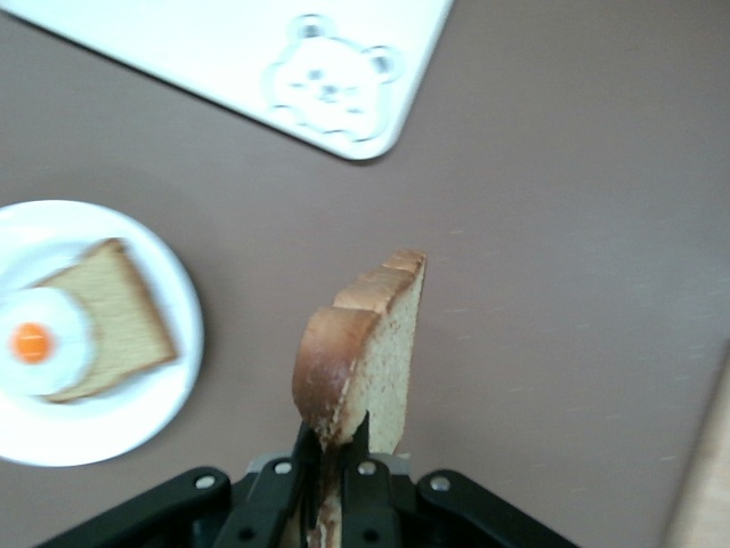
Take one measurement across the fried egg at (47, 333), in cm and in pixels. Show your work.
Actual size ≈ 9.0 cm
Endpoints: (47, 288), (47, 394)
Size in the image = 394 − 288 = 106 px
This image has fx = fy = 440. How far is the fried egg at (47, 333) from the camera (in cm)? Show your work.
Distance from the camera = focal length × actual size ÷ size in the image = 440 × 9.0 ÷ 106 = 37.4 cm
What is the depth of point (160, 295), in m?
0.382
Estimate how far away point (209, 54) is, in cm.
39.6
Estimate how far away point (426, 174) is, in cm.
42.2
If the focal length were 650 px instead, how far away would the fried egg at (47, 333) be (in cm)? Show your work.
Distance from the camera = focal length × actual size ÷ size in the image = 650 × 9.0 ÷ 106 = 55.2 cm
